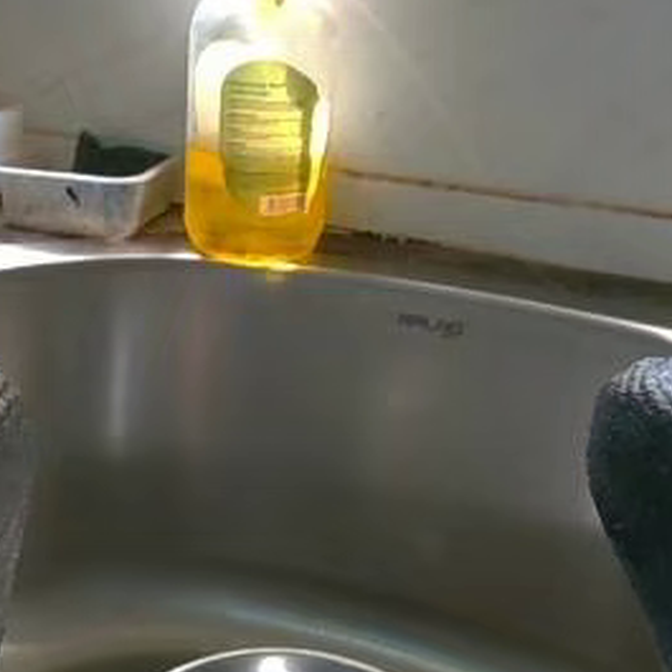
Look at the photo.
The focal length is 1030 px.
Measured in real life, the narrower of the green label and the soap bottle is the green label.
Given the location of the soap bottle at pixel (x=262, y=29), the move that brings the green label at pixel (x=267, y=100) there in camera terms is 2 millimetres left, 31 millimetres up and 3 millimetres back.
